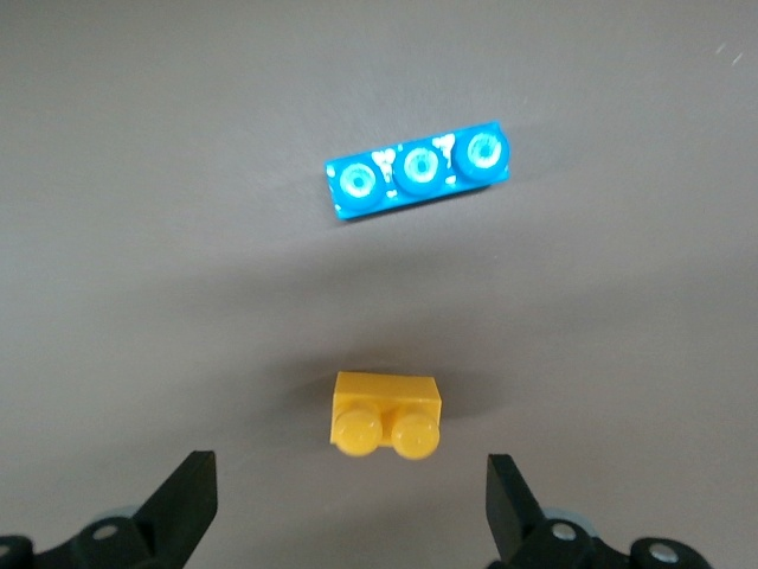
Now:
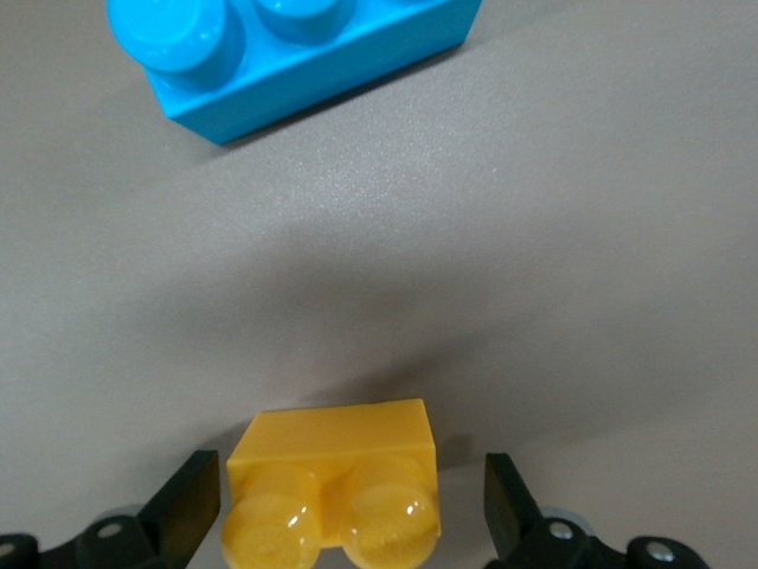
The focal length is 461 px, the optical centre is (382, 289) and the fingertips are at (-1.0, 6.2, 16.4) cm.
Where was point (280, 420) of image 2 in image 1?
[354, 376]
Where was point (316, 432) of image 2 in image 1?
[377, 385]
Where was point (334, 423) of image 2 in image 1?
[387, 382]
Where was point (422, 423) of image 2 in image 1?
[434, 389]
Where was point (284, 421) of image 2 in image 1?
[357, 377]
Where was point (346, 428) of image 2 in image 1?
[393, 386]
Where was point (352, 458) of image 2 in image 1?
[398, 401]
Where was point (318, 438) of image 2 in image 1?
[378, 388]
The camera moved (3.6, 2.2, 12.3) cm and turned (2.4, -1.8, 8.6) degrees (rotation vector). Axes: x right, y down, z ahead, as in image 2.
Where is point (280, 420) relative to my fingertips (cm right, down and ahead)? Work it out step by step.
Match in image 1: (354, 376)
Lens distortion: small
With the camera's turn undone = (354, 376) rotated by (-2.4, 1.8, -8.6) degrees = (383, 398)
Disparity in x = 383 - 280 = 103 px
Pixels from centre = 383 - 382 = 1 px
Depth = (focal length * move right - pixels from centre * move ahead) / disparity = (461 * 3.6 - 1 * 12.3) / 103 = (1659.6 - 12.3) / 103 = 1647.3 / 103 = 16.0 cm
Right of the camera = (x - centre x) * depth / focal length = (280 - 382) * 16.0 / 461 = -3.5 cm
Down from the camera = (y - centre y) * depth / focal length = (420 - 289) * 16.0 / 461 = 4.5 cm
From the fingertips = (right, down, depth) - fingertips = (-3.5, 4.5, 16.0) - (-1.0, 6.2, 16.4) = (-2.5, -1.7, -0.4) cm
If I closed now, would that point be between the fingertips? maybe
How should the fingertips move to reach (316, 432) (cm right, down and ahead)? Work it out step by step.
Match in image 1: (377, 385)
Lens distortion: small
With the camera's turn undone = (377, 385) rotated by (-2.4, 1.8, -8.6) degrees = (407, 404)
Disparity in x = 407 - 316 = 91 px
Pixels from centre = 407 - 382 = 25 px
Depth = (focal length * move right - pixels from centre * move ahead) / disparity = (461 * 3.6 - 25 * 12.3) / 91 = (1659.6 - 307.5) / 91 = 1352.1 / 91 = 14.9 cm
Right of the camera = (x - centre x) * depth / focal length = (316 - 382) * 14.9 / 461 = -2.1 cm
Down from the camera = (y - centre y) * depth / focal length = (432 - 289) * 14.9 / 461 = 4.6 cm
From the fingertips = (right, down, depth) - fingertips = (-2.1, 4.6, 14.9) - (-1.0, 6.2, 16.4) = (-1.1, -1.6, -1.5) cm
If I closed now, would that point be between the fingertips? maybe
